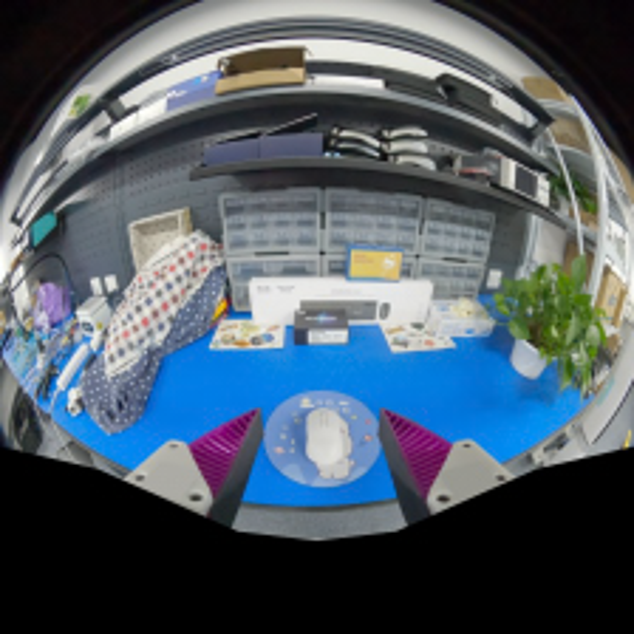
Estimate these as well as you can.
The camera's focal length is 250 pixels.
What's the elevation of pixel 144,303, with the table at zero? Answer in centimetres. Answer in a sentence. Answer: Pixel 144,303 is 15.7 centimetres above the table.
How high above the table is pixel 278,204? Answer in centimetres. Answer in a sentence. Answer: Measured up from the table, pixel 278,204 is at 34.1 centimetres.
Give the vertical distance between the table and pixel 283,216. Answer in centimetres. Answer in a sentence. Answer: Measured up from the table, pixel 283,216 is at 30.5 centimetres.
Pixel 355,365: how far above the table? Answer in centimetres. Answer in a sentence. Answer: Relative to the table, the height of pixel 355,365 is 0.0 centimetres.
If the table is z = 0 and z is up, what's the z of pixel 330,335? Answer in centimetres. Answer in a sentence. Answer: Relative to the table, the height of pixel 330,335 is 2.8 centimetres.
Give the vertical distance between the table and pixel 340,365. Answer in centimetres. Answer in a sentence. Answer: Pixel 340,365 is 0.0 centimetres above the table.
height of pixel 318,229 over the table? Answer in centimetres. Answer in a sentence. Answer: Measured up from the table, pixel 318,229 is at 26.9 centimetres.
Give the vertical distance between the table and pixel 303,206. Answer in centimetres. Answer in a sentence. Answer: Measured up from the table, pixel 303,206 is at 33.2 centimetres.
